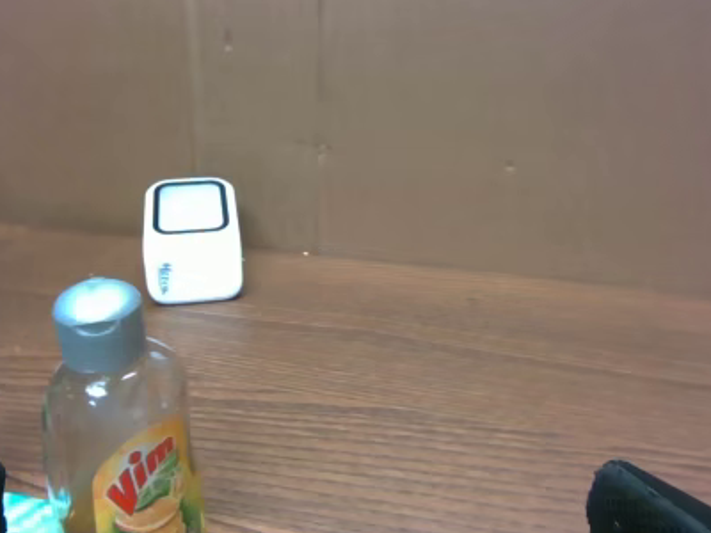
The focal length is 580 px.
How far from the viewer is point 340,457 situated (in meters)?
0.36

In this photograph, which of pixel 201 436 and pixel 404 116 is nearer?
pixel 201 436

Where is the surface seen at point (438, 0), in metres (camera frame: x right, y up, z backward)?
(0.074, 0.241, -0.531)

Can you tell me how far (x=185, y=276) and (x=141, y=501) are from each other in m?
0.32

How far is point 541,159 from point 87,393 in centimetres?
48.0

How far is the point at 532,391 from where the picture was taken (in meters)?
0.44

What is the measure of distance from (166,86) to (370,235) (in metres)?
0.28

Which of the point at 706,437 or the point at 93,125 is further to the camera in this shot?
the point at 93,125

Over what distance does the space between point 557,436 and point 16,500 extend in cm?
32.9

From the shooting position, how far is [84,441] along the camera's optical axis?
21.0 centimetres

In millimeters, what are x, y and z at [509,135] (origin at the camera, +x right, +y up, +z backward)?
(146, 125, -567)

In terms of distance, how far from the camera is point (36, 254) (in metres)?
0.64

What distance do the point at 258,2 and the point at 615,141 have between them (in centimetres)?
36.4

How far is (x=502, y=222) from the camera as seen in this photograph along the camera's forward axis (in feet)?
1.98

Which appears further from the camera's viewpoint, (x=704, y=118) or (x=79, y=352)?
(x=704, y=118)

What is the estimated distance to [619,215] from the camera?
0.58 m

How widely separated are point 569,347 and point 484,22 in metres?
0.30

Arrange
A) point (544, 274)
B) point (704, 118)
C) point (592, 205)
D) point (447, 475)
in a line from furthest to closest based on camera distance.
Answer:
point (544, 274), point (592, 205), point (704, 118), point (447, 475)

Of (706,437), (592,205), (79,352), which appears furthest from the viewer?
(592,205)

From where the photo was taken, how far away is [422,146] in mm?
588

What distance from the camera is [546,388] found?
17.42 inches

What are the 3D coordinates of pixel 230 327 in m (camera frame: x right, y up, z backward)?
(-0.112, -0.055, -0.507)

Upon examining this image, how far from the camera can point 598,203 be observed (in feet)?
1.89
